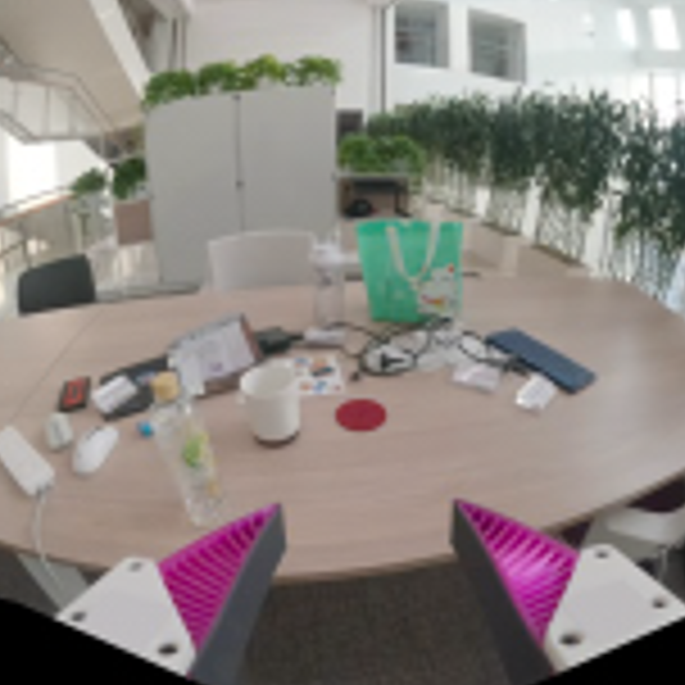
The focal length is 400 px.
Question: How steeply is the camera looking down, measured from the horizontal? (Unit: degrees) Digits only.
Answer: 28

